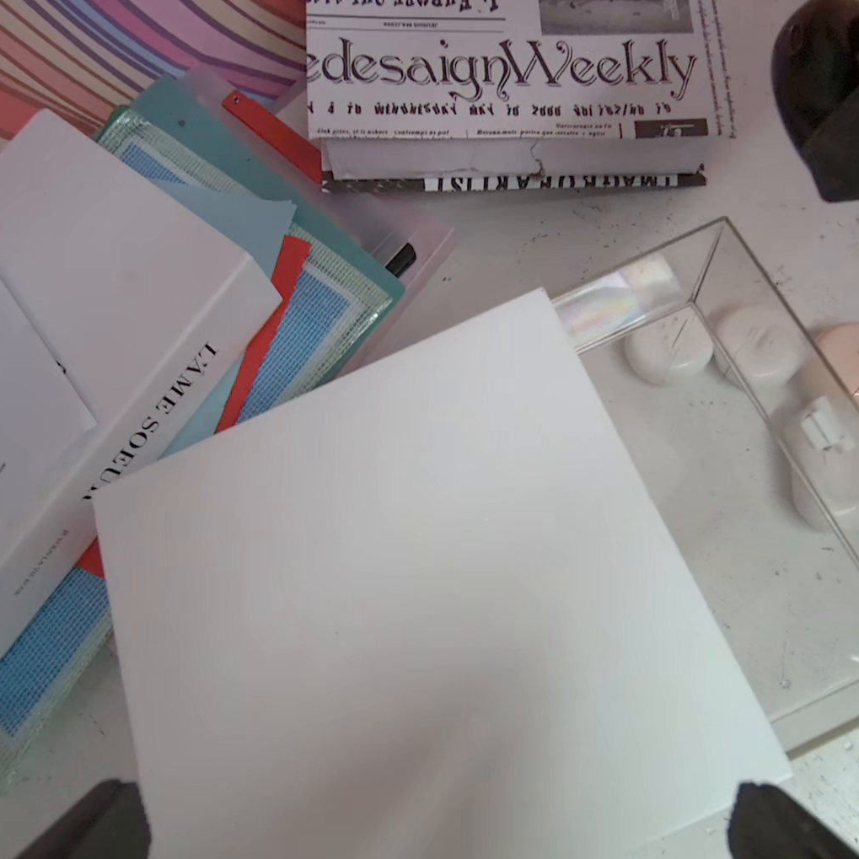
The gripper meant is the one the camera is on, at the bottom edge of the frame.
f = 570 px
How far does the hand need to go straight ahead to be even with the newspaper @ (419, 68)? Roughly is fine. ~0.33 m
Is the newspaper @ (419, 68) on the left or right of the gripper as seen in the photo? left
